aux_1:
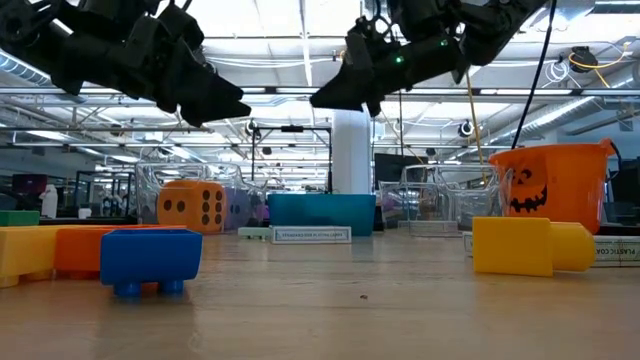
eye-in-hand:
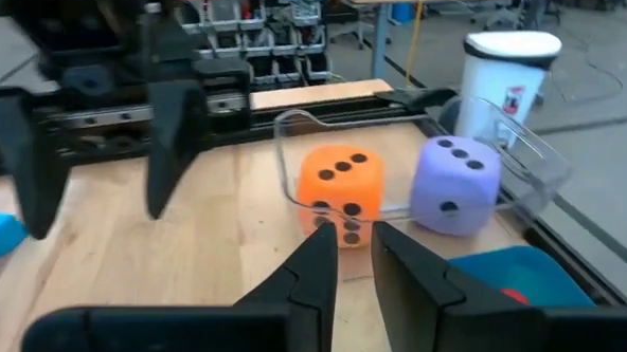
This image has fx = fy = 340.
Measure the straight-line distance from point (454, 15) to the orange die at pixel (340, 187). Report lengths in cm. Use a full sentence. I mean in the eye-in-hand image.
The distance separating point (454, 15) and the orange die at pixel (340, 187) is roughly 511.8 centimeters.
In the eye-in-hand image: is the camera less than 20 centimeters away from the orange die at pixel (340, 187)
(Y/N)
N.
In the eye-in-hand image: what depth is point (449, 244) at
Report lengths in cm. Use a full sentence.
From where the picture was taken, point (449, 244) is about 35.9 centimeters away.
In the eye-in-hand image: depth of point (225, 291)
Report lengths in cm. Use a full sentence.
The distance from the camera to point (225, 291) comes out to 32.3 centimeters.
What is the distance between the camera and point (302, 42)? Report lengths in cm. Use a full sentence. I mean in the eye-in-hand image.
From where the picture was taken, point (302, 42) is about 204.1 centimeters away.
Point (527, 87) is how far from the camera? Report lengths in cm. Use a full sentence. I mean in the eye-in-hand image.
Point (527, 87) is at a depth of 174.0 centimeters.
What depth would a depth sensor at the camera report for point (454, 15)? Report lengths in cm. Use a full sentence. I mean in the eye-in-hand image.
In camera coordinates, point (454, 15) has a depth of 453.9 centimeters.
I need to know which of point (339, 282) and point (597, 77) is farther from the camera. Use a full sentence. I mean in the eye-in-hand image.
Seen from the camera, of point (339, 282) and point (597, 77) the further one is point (597, 77).
